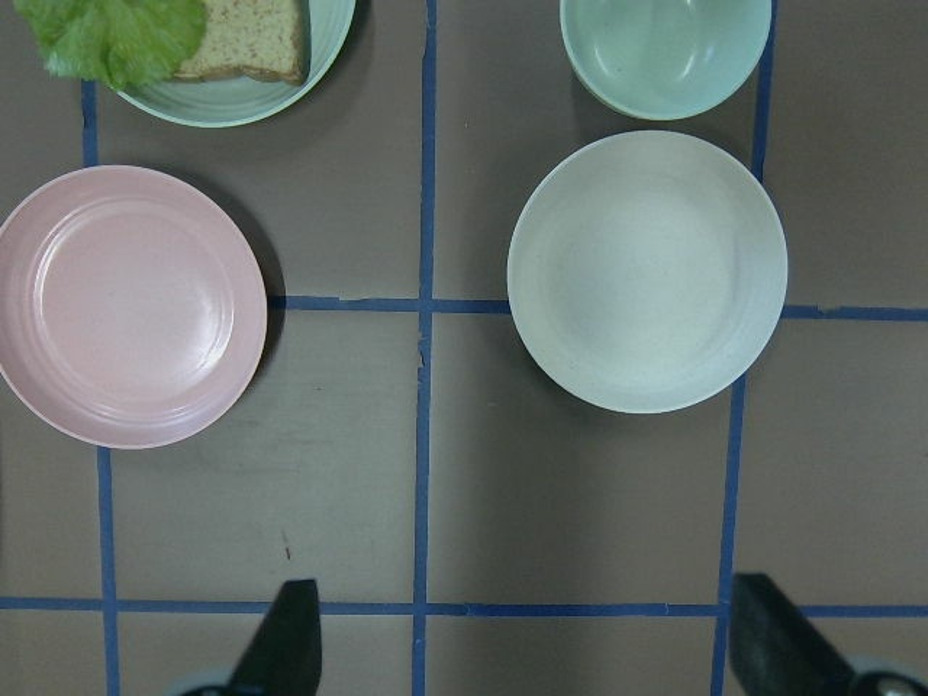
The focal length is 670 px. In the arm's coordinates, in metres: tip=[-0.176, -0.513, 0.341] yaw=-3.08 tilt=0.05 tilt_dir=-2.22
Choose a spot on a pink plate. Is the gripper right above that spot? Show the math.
Pink plate: at (134, 303)
Where the gripper would land: (473, 391)
Offset right in the image ≈ -0.249 m
Offset up in the image ≈ 0.072 m
Image right, in the arm's axes = (cos(yaw), sin(yaw)) = (cos(-3.08), sin(-3.08)) = (-0.998, -0.062)
Image up, in the arm's axes = (-sin(yaw), cos(yaw)) = (0.062, -0.998)
Move = offset right · image right + offset up · image up = -0.249 · (-0.998, -0.062) + 0.072 · (0.062, -0.998) = (0.253, -0.056) m
Target = tip + move = (-0.176, -0.513) + (0.253, -0.056) = (0.077, -0.569) m
Distance to move = √(0.253² + (-0.056)²) = 0.259 m
Lined up (within 0.02 m)? 0.259 ≥ 0.02, so no
